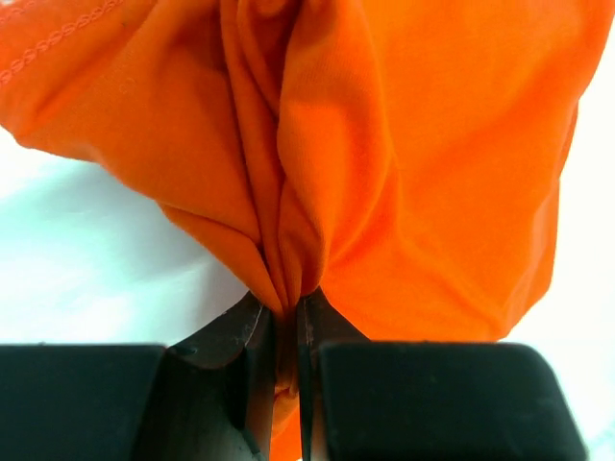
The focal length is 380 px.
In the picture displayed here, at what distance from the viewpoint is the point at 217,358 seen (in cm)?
6.7

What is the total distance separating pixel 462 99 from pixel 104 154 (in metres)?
0.148

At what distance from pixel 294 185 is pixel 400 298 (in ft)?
0.284

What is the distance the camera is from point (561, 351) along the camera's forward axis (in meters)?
0.321

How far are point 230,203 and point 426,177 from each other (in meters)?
0.097

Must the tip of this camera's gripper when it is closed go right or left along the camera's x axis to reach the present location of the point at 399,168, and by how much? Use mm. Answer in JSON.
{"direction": "right", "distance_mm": 47}

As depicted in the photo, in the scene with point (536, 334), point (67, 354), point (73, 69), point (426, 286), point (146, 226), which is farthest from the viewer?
point (536, 334)

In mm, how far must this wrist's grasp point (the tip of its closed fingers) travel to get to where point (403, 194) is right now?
64

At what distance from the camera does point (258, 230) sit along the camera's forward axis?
121 mm

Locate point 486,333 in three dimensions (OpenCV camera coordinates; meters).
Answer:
(0.104, 0.055, 0.211)

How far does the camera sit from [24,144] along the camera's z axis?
0.370ft

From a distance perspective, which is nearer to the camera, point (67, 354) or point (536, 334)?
point (67, 354)

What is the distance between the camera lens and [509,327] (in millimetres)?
225

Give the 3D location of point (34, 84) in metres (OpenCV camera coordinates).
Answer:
(-0.079, -0.045, 0.109)

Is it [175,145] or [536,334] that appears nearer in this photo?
[175,145]

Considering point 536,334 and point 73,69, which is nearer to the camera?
point 73,69

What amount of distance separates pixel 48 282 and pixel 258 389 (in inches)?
4.34

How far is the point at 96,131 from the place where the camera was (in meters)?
0.113

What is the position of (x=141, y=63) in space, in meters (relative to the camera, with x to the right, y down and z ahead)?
(-0.051, -0.054, 0.116)

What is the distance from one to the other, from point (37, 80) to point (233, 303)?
116 mm

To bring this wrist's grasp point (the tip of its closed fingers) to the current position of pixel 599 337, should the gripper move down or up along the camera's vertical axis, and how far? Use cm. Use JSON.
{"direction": "down", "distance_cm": 7.5}

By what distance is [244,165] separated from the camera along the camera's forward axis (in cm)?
12.7

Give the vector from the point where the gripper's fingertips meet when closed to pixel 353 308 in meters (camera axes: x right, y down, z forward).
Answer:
(0.028, 0.016, 0.020)

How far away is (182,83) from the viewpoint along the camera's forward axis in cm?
12.5

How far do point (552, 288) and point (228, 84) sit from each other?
0.278m

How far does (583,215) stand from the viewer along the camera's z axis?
264 mm

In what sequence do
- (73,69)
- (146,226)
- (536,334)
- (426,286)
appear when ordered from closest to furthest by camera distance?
(73,69) → (146,226) → (426,286) → (536,334)
